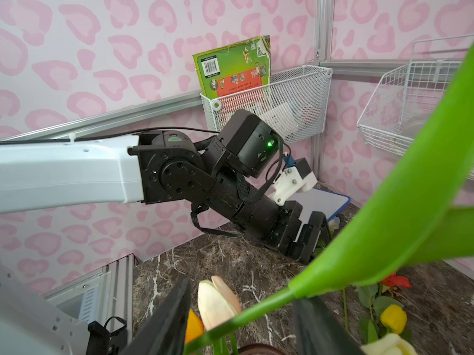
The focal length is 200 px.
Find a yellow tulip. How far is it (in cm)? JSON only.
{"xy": [394, 316], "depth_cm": 36.7}
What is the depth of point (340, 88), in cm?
61.9
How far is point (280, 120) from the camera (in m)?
0.56
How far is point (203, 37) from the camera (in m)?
0.49
